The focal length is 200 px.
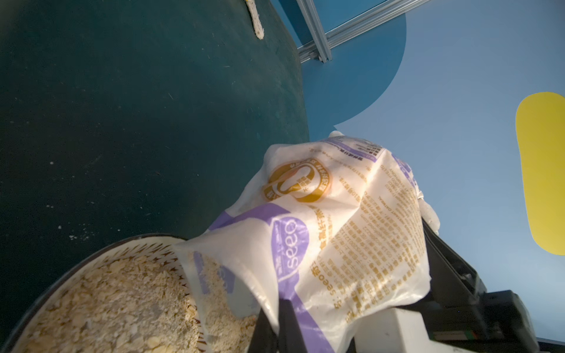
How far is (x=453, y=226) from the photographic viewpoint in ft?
1.811

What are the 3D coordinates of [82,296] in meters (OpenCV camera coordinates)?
(-0.101, 0.050, 0.101)

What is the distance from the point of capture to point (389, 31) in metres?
0.589

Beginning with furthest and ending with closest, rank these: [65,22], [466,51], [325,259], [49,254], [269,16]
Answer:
[466,51] → [269,16] → [65,22] → [49,254] → [325,259]

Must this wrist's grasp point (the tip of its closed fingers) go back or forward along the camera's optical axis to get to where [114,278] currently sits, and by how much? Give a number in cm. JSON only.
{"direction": "forward", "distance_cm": 1.9}

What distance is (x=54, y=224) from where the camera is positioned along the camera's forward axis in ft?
0.400

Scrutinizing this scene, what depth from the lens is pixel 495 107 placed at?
50.9 centimetres

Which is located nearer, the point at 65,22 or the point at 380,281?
the point at 380,281

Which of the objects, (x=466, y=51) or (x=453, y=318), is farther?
(x=466, y=51)

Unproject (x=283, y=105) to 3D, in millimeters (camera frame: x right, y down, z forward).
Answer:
(11, -193, 472)

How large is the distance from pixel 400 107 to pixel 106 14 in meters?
0.664

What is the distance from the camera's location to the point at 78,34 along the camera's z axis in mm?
144

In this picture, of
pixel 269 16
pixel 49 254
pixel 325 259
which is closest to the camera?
pixel 325 259

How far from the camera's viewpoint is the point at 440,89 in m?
0.549

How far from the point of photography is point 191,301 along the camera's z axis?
14.9 centimetres

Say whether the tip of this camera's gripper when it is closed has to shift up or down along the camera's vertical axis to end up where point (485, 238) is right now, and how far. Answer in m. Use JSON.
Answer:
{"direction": "down", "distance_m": 0.064}

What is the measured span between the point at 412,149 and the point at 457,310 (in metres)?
0.549

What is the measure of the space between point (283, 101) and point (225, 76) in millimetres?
212

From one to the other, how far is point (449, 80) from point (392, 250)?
2.215 feet

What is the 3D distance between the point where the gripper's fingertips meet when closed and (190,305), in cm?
8.9

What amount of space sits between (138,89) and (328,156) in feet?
0.583

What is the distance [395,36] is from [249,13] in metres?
0.465

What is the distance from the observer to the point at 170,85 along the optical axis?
20.6 centimetres

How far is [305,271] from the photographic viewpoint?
91 mm

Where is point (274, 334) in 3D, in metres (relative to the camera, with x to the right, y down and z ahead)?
(-0.001, 0.049, 0.073)

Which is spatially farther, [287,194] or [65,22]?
[65,22]

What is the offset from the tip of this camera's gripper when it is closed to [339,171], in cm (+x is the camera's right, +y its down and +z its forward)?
(3.4, -6.1, 1.6)
